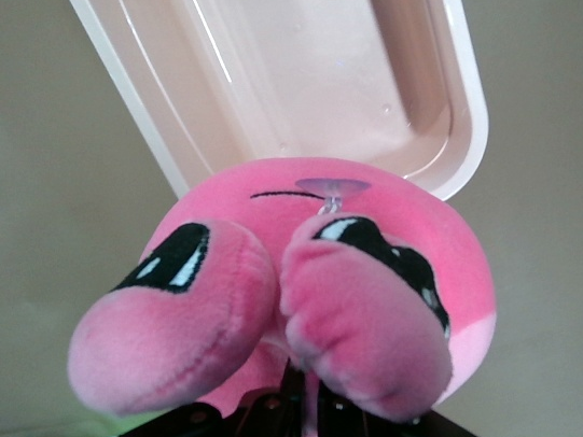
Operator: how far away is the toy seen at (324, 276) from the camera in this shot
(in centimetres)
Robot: 11 centimetres
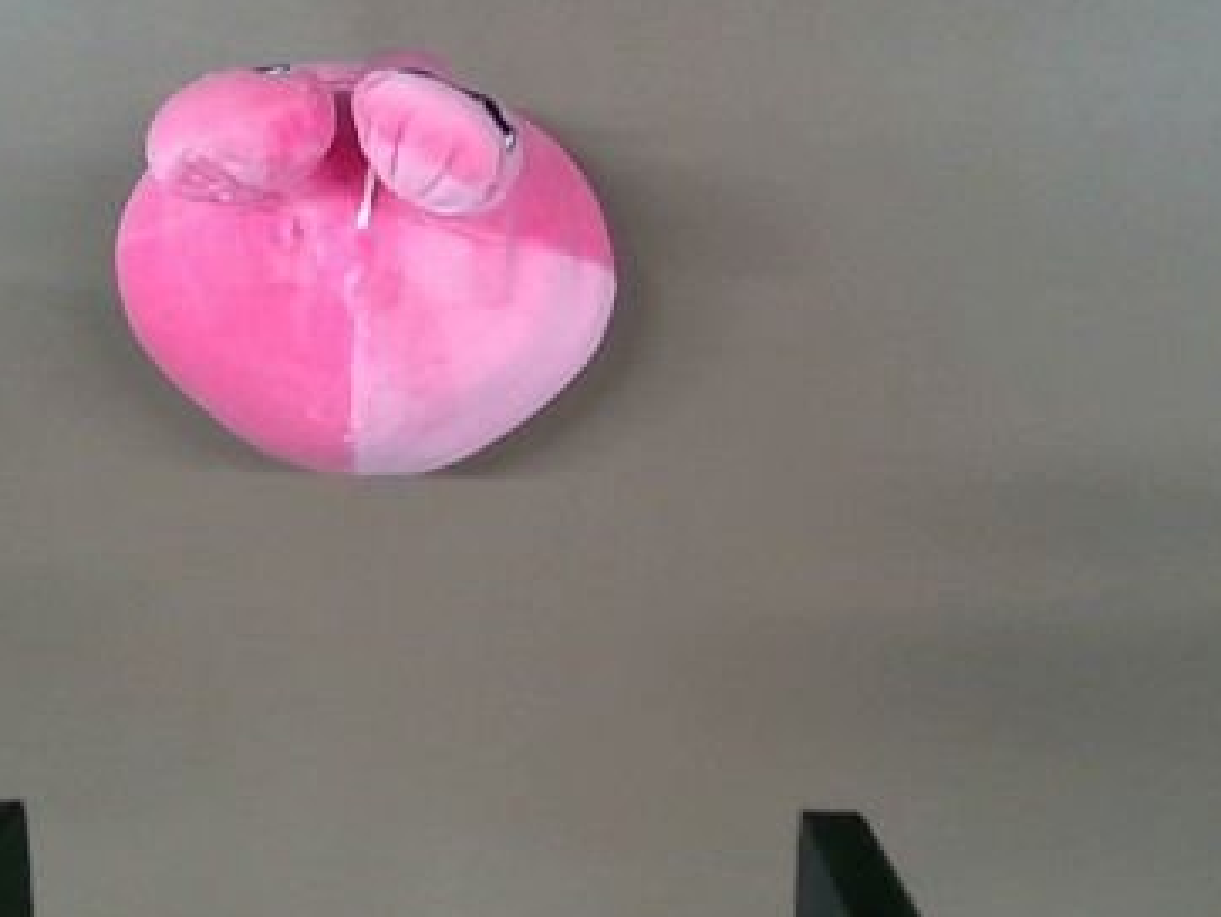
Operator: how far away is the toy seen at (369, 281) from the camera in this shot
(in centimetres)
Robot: 43 centimetres
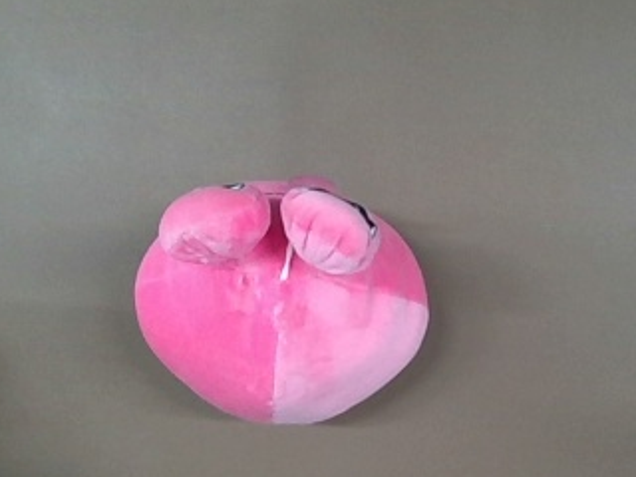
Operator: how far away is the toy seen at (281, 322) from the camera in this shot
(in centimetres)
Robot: 43 centimetres
